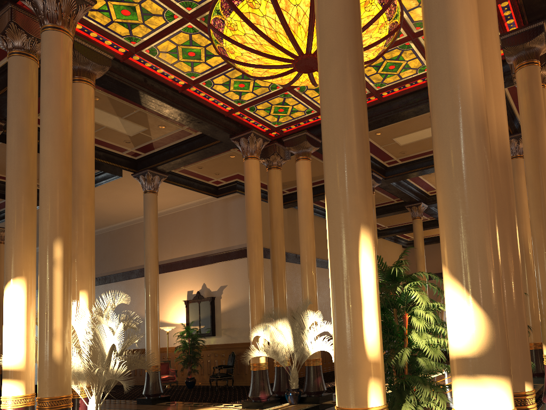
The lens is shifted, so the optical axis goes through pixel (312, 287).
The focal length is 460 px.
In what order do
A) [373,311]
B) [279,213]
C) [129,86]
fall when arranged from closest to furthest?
[373,311] → [129,86] → [279,213]

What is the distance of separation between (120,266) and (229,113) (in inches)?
418

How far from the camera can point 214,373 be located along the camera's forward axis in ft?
45.3

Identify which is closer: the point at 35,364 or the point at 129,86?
the point at 129,86

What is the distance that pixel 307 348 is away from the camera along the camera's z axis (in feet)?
32.8

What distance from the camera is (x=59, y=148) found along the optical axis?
18.2 feet

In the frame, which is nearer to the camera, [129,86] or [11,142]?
[11,142]

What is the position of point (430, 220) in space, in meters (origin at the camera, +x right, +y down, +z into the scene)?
(5.34, -2.98, 20.69)

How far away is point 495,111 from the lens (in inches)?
140

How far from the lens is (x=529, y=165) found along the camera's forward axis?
23.1ft

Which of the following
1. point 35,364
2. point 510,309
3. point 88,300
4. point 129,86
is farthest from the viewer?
point 35,364

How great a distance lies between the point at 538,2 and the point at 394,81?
288 centimetres

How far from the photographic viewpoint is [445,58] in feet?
9.52

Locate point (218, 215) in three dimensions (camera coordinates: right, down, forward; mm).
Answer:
(-3082, -2414, 15497)

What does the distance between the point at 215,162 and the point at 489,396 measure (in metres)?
11.2

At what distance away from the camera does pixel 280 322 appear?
9.76 meters

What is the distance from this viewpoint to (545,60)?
7.64 metres

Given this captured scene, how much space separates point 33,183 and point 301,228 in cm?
542

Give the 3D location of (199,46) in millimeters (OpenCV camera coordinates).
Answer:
(-1842, -3897, 7506)

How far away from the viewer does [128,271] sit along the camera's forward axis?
1786 cm

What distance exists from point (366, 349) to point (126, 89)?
727 cm

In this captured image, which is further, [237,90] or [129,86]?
[237,90]

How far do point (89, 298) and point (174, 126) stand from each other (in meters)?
5.22
